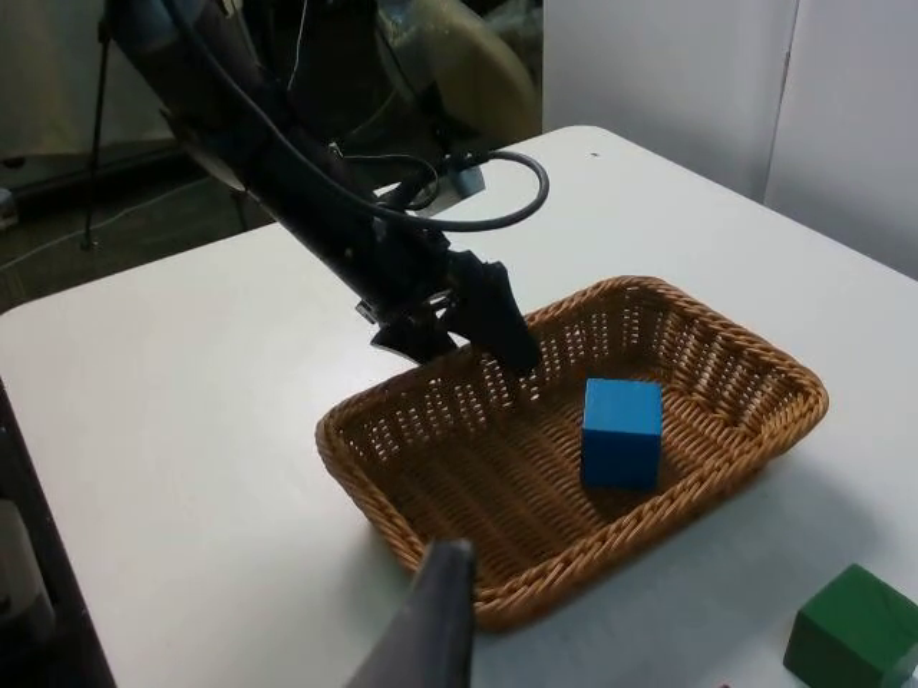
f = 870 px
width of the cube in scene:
5 centimeters
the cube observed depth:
55 centimeters
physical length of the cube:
7 centimeters
